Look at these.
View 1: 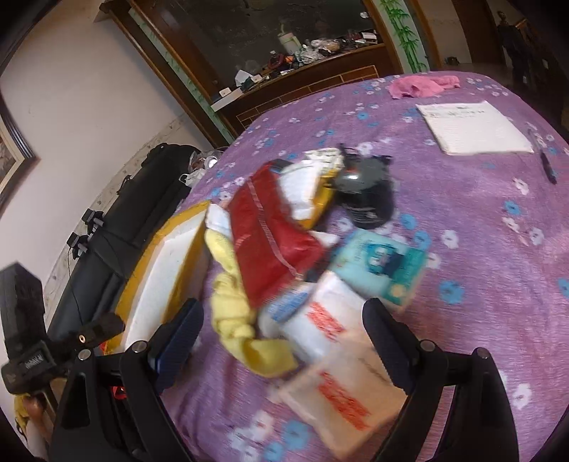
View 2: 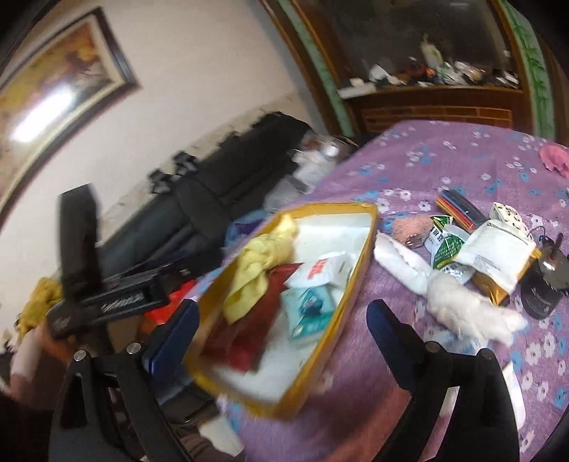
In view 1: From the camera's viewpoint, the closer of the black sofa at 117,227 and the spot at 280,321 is the spot at 280,321.
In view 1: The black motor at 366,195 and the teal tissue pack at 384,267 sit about 7 cm from each other.
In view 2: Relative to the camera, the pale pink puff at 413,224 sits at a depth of 24 cm.
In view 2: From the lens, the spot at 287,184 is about 106 cm away.
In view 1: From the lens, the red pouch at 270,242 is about 18 cm away.
